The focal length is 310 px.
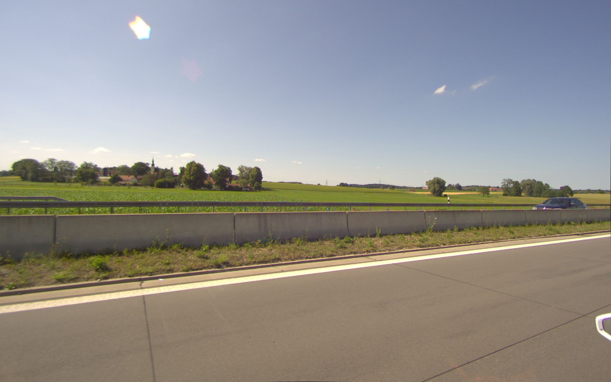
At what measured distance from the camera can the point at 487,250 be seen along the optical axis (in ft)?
28.3

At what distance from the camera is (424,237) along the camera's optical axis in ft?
32.2

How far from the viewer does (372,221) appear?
10141 millimetres

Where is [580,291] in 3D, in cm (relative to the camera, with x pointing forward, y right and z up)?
(502, 437, -151)

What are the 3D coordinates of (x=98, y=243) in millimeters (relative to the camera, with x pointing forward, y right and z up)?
(6308, -4224, -976)

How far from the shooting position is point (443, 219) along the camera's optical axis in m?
12.0

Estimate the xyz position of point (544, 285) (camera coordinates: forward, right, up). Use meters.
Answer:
(5.30, 3.99, -1.50)

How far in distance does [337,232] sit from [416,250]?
2.24m

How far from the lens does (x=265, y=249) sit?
7282mm

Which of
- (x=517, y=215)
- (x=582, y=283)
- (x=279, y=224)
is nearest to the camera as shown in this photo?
(x=582, y=283)

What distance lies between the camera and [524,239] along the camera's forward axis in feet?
36.4

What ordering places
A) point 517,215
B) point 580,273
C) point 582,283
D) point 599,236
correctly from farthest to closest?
point 517,215
point 599,236
point 580,273
point 582,283

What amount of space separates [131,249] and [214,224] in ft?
5.99

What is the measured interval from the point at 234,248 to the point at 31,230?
3.75m

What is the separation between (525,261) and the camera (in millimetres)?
7205

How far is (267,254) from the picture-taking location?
696 cm

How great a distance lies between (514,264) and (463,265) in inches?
47.9

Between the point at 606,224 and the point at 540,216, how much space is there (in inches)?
176

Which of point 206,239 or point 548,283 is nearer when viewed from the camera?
point 548,283

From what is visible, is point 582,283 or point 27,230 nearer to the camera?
point 582,283

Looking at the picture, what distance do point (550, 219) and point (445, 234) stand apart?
9567 mm

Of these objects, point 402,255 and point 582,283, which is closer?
point 582,283

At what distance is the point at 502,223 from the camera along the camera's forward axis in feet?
44.3
